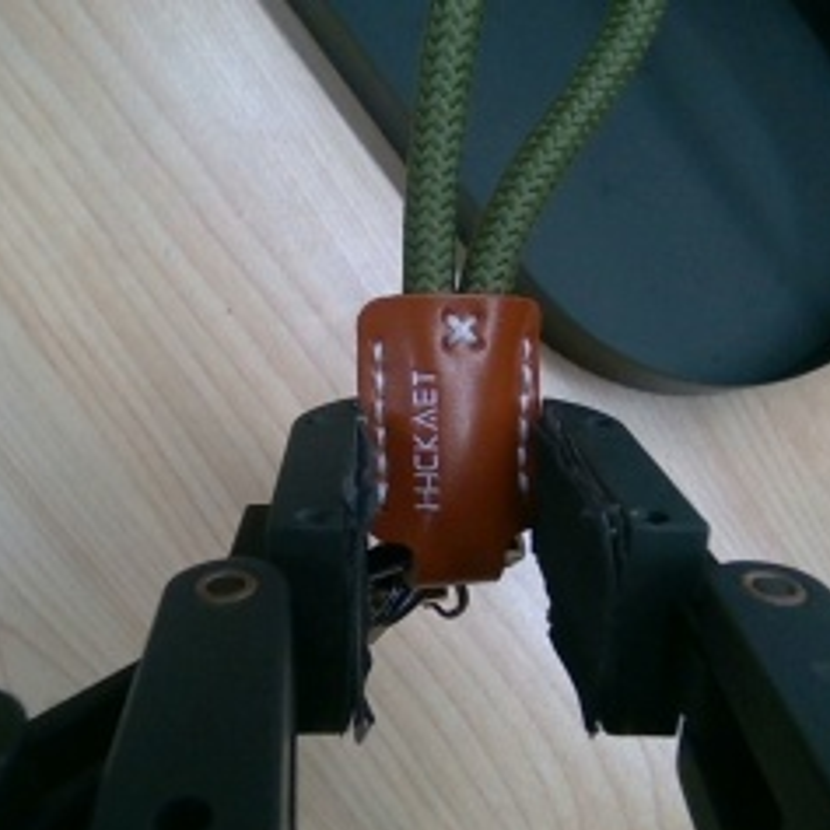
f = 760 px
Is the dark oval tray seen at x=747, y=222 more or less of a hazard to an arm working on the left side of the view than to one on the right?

less

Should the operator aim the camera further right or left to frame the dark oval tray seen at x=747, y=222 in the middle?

right

